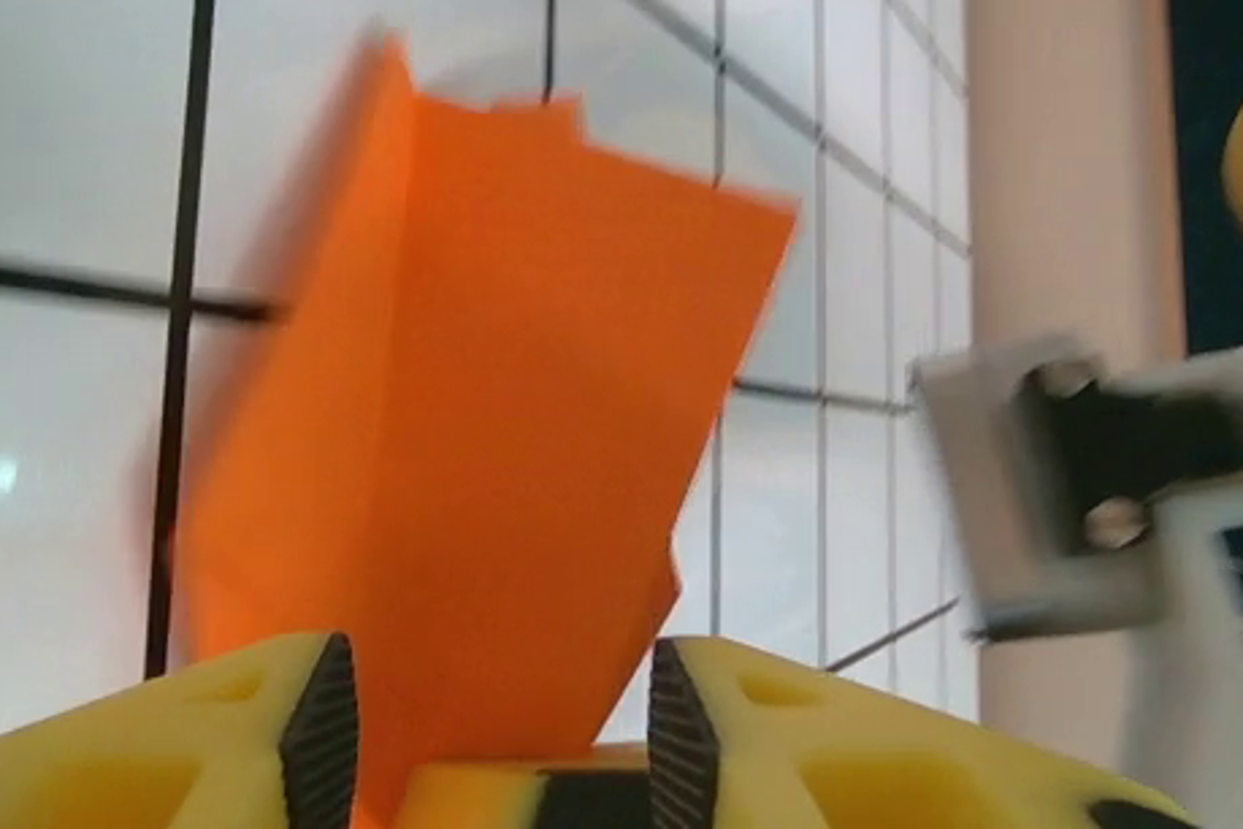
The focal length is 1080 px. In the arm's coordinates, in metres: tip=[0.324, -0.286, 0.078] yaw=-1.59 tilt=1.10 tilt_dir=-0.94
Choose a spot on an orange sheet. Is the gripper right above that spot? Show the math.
Orange sheet: at (453, 461)
Spot straight below the gripper: (15, 600)
Gap right in the image ≈ 0.073 m
Gap up in the image ≈ 0.014 m
Image right, in the arm's axes = (cos(yaw), sin(yaw)) = (cos(-1.59), sin(-1.59)) = (-0.019, -1.000)
Image up, in the arm's axes = (-sin(yaw), cos(yaw)) = (1.000, -0.019)
Move = gap right × image right + gap up × image up = 0.073 × (-0.019, -1.000) + 0.014 × (1.000, -0.019) = (0.013, -0.073) m
New position = tip + move = (0.324, -0.286) + (0.013, -0.073) = (0.337, -0.359) m
Distance to move = √(0.013² + (-0.073)²) = 0.074 m
Lined up (within 0.02 m)? 0.074 ≥ 0.02, so no
